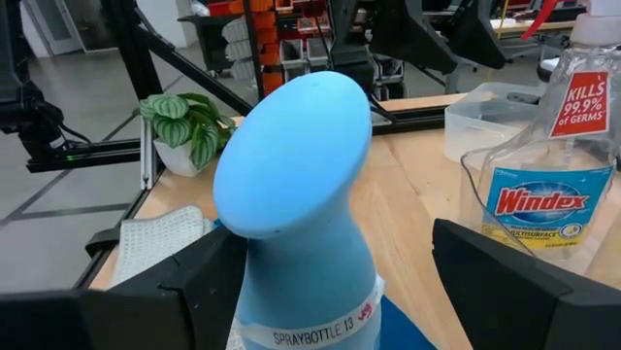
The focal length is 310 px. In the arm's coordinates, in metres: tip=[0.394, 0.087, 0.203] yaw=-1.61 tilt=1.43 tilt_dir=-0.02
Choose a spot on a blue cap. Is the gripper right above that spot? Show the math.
Blue cap: pixel (295, 185)
Where the gripper would land: (342, 229)
Error right in the image ≈ -0.011 m
Error up in the image ≈ -0.015 m (measured in the arm's xy plane; from this camera angle, the point appears above the landing spot)
Image right, in the arm's axes = (cos(yaw), sin(yaw)) = (cos(-1.61), sin(-1.61)) = (-0.039, -0.999)
Image up, in the arm's axes = (-sin(yaw), cos(yaw)) = (0.999, -0.039)
Move = error right × image right + error up × image up = -0.011 × (-0.039, -0.999) + (-0.015) × (0.999, -0.039) = (-0.015, 0.012) m
Target = tip + move = (0.394, 0.087) + (-0.015, 0.012) = (0.379, 0.099) m
Length of the move = √((-0.015)² + 0.012²) = 0.019 m
Lined up (within 0.02 m)? 0.019 < 0.02, so yes
